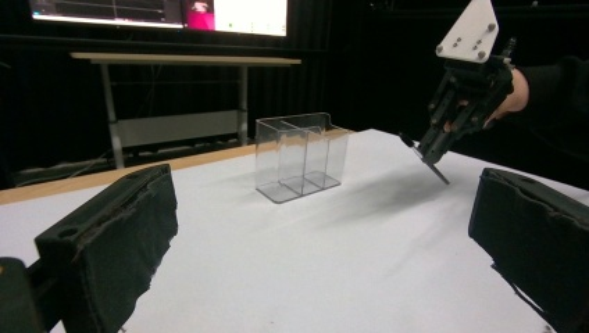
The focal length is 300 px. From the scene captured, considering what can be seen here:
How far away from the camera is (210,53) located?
1.164 metres

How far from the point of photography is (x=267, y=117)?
2.589 m

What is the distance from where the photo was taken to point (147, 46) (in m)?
1.020

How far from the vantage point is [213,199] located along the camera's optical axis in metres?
0.403

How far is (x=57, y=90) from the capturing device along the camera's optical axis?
1.666 meters

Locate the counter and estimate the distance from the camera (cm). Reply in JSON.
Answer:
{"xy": [311, 255], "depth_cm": 30.7}

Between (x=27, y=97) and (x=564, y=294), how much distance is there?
7.092 feet

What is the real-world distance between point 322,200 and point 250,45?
1642 mm

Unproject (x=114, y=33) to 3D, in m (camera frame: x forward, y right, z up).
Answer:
(1.431, -0.857, 0.636)

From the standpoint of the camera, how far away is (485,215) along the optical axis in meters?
0.086

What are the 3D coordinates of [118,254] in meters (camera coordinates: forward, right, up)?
(0.064, -0.038, -0.019)

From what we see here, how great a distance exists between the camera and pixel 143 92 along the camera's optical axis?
184.3 centimetres

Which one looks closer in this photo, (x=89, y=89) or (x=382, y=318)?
(x=382, y=318)

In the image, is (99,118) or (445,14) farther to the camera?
(99,118)

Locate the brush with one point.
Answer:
[438, 174]

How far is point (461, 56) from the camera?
0.306m

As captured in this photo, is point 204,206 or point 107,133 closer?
point 204,206

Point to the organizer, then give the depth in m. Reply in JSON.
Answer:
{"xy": [300, 157], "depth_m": 0.397}

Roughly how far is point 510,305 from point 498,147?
920 mm

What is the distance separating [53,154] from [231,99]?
1140 mm
